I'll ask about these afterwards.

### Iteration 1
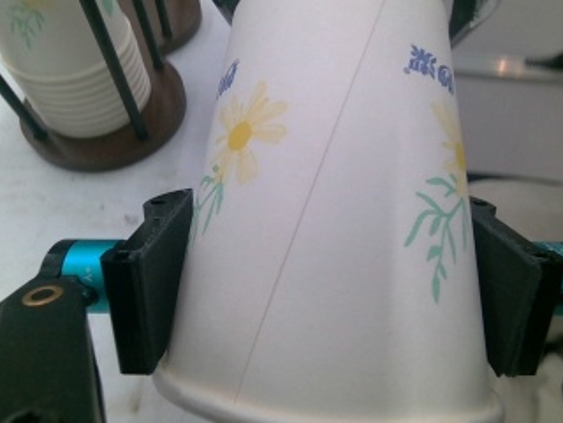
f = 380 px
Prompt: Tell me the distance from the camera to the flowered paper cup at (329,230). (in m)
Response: 0.060 meters


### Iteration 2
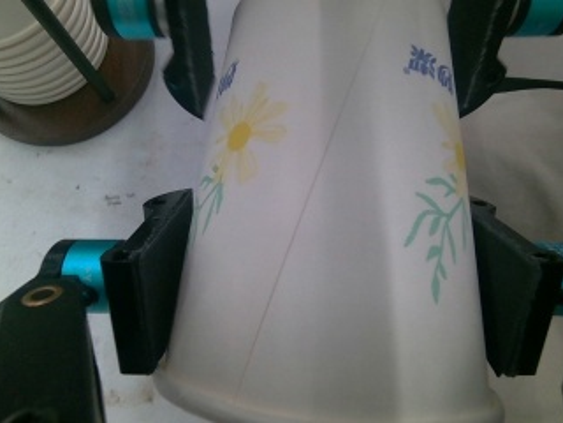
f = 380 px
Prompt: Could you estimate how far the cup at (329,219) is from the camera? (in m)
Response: 0.059 meters

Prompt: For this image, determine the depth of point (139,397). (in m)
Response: 0.178 meters

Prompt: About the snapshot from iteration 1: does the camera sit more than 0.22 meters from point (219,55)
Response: yes

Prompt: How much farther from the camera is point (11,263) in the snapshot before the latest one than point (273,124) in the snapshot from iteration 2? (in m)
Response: 0.143 meters

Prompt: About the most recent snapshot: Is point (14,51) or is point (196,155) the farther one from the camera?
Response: point (196,155)

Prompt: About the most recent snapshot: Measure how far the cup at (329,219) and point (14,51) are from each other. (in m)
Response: 0.179 meters

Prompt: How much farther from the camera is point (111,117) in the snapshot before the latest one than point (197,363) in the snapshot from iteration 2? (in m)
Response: 0.168 meters

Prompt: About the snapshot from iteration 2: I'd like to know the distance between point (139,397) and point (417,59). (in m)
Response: 0.183 meters

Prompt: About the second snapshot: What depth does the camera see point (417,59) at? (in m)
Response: 0.069 meters

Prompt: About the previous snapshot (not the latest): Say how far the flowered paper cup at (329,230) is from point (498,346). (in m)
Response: 0.046 meters

